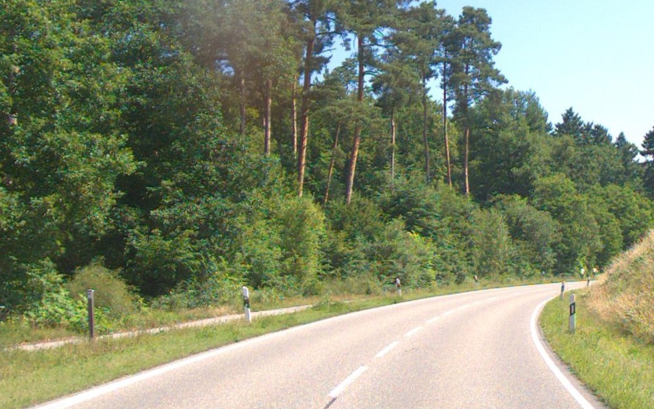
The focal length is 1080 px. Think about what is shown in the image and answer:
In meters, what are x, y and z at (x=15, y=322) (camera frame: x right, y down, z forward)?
(-8.07, 2.95, 28.86)

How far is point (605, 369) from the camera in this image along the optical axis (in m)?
14.6

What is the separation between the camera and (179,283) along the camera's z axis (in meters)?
42.8

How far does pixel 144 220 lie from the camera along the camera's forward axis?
1639 inches

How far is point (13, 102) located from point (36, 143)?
1175 mm

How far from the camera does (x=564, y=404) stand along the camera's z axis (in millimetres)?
12028

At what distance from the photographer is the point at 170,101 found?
4112 cm

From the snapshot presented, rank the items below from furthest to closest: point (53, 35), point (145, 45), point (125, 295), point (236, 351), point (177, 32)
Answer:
point (177, 32) > point (145, 45) > point (125, 295) > point (53, 35) > point (236, 351)

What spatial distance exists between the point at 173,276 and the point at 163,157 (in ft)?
14.4

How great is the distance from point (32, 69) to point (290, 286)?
102 ft

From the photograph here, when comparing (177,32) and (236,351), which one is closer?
(236,351)

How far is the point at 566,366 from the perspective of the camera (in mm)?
17018

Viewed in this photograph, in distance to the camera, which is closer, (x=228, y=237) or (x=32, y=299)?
(x=32, y=299)

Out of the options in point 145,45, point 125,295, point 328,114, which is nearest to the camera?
point 125,295

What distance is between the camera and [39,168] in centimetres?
2929

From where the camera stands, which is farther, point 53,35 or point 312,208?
point 312,208

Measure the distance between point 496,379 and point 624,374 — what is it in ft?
5.87

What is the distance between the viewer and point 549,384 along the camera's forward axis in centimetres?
1418

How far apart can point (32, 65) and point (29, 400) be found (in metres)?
20.0

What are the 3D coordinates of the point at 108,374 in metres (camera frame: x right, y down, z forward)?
(-2.87, 2.14, 14.43)

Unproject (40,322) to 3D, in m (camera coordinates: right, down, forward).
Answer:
(-8.07, 3.21, 31.32)

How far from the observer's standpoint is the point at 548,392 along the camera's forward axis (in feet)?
43.2

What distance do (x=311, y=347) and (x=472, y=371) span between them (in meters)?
4.72
